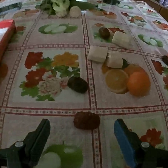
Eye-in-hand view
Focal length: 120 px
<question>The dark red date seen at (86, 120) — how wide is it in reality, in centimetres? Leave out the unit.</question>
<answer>2.9</answer>
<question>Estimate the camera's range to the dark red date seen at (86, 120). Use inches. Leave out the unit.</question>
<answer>5.0</answer>
